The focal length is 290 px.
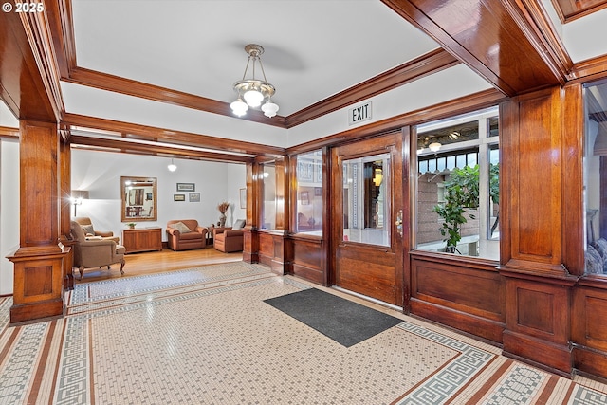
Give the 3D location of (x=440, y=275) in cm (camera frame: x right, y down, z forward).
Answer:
(146, 78, 313)

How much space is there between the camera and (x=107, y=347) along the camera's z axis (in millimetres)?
2652

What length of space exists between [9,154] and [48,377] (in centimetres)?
359

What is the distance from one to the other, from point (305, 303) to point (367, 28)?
319 centimetres

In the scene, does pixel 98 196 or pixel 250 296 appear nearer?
pixel 250 296

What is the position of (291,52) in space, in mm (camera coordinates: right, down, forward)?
(-124, -1565, 3061)

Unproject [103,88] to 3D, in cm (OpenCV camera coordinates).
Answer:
(-250, -143, 368)

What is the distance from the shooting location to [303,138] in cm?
509

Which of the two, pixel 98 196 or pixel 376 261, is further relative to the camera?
pixel 98 196

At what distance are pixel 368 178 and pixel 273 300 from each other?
2.13 meters

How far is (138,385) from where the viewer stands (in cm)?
211

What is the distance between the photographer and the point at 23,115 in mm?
3096

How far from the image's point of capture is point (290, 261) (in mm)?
5477

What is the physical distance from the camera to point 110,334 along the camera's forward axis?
2930 millimetres

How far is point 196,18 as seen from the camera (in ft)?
8.18

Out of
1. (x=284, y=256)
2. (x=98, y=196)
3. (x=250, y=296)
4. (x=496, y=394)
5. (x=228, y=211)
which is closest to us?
(x=496, y=394)

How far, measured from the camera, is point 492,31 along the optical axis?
152 centimetres

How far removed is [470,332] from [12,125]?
600 centimetres

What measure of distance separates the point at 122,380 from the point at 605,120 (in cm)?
434

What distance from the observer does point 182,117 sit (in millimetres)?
4305

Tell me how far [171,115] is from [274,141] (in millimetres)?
1782

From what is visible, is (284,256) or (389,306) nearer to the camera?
(389,306)

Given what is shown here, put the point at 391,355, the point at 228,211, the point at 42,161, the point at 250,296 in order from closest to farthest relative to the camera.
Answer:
1. the point at 391,355
2. the point at 42,161
3. the point at 250,296
4. the point at 228,211
